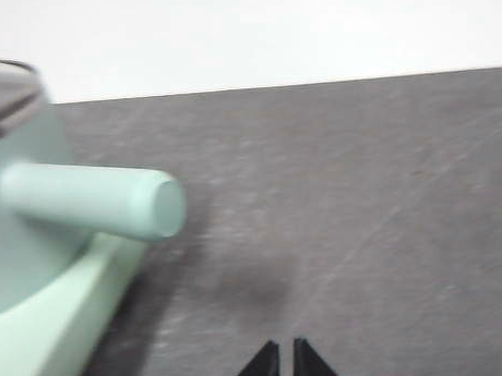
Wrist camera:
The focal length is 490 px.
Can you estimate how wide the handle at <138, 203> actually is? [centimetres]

3 centimetres.

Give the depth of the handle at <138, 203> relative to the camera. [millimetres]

196 millimetres.

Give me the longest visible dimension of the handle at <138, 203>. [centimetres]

9 centimetres.

